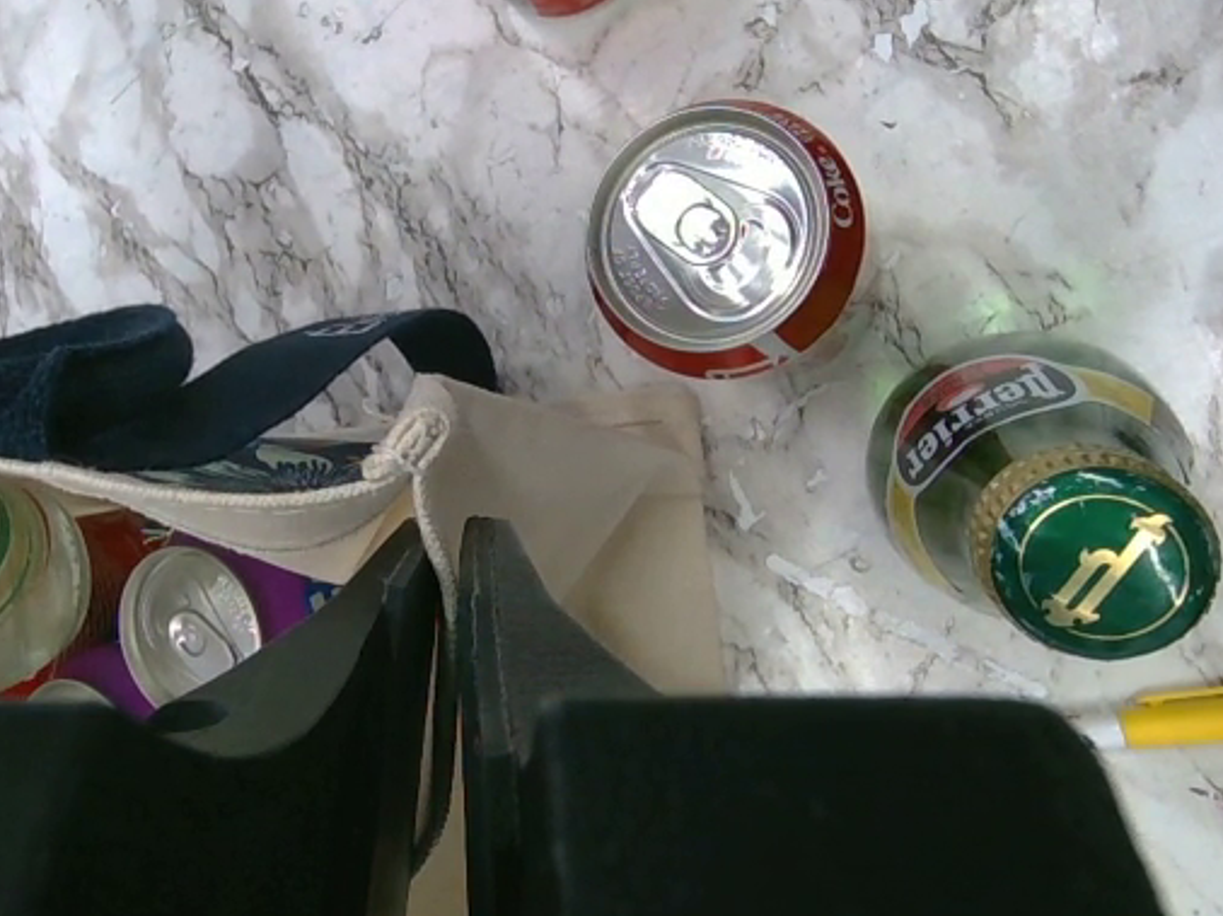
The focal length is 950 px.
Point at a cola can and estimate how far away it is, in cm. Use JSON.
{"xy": [726, 216], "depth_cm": 20.6}
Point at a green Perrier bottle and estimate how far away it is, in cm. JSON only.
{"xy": [1028, 460], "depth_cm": 13.0}
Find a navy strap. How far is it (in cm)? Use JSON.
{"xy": [88, 416], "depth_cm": 16.5}
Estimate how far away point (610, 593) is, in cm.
33.9
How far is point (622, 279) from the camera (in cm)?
21.9
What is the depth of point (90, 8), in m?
0.432
